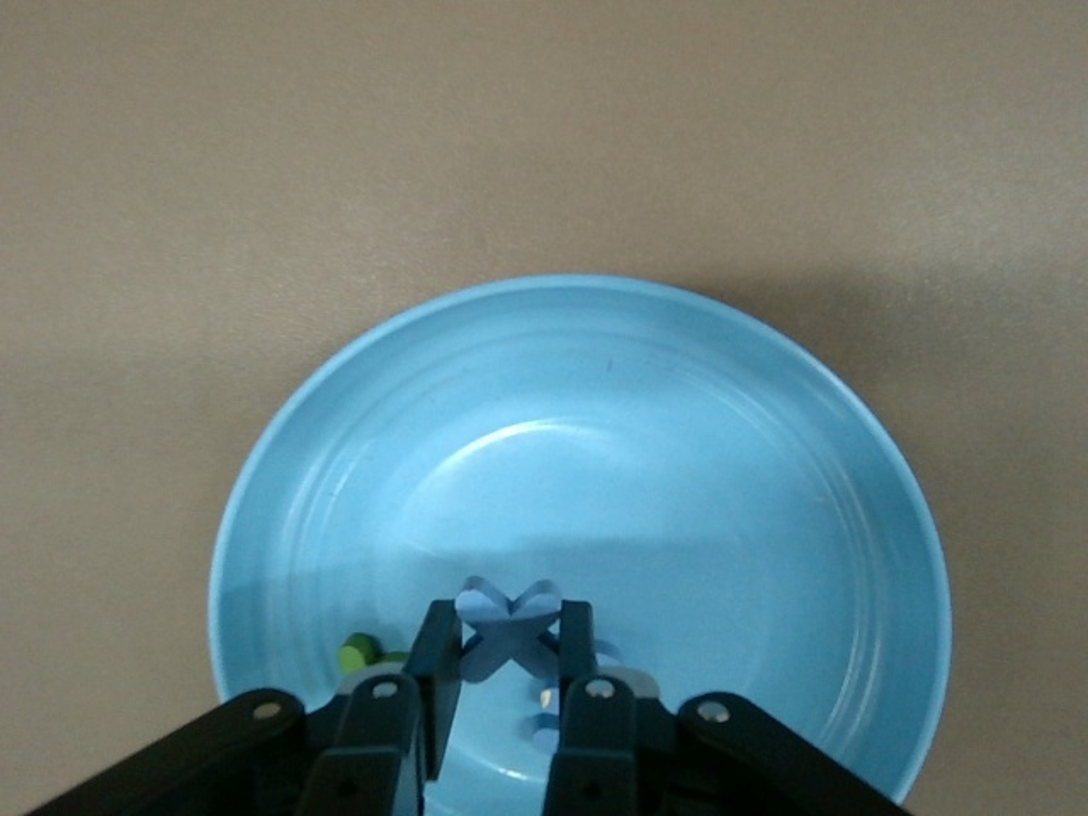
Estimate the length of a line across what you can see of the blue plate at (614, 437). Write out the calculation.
Physical span: about 18.2 cm
Opposite edges: (249, 461), (942, 566)
Apparent span = sqrt((942 - 249)^2 + (566 - 461)^2) = 701 px
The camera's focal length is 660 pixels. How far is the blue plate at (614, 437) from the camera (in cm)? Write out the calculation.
Depth = focal length * physical span / apparent span = 660 * 18.2 / 701 = 17.1 cm
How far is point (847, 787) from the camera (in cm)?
9.1
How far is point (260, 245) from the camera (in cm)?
19.3
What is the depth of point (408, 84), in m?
0.184
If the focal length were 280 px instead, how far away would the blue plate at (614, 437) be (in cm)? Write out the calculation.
Depth = focal length * physical span / apparent span = 280 * 18.2 / 701 = 7.3 cm
